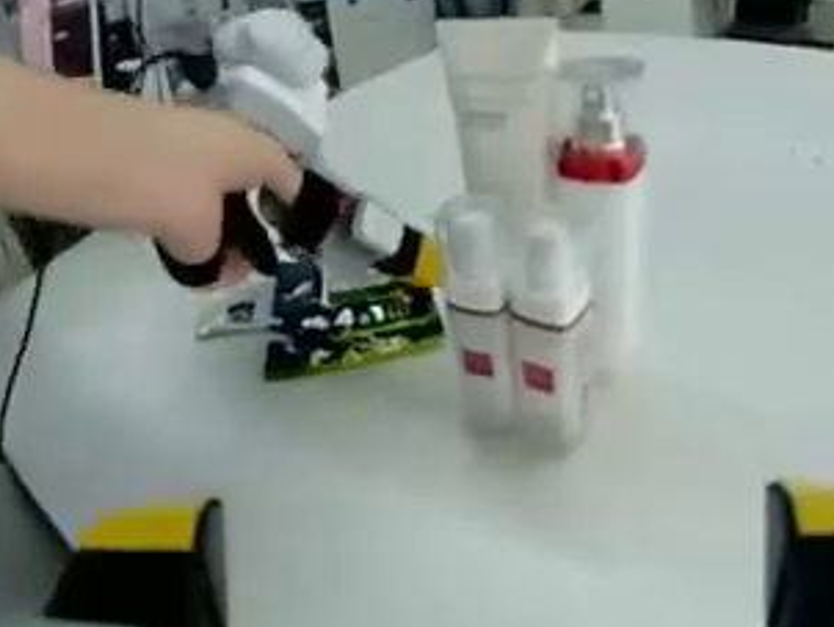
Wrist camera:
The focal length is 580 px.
Q: Is the small bottle located at (550, 291) wider than a width of 5.8 cm?
A) Yes
B) No
A: B
Q: In the image, is the small bottle located at (550, 291) down or up with respect to the white tube located at (495, 56)?
A) up
B) down
A: B
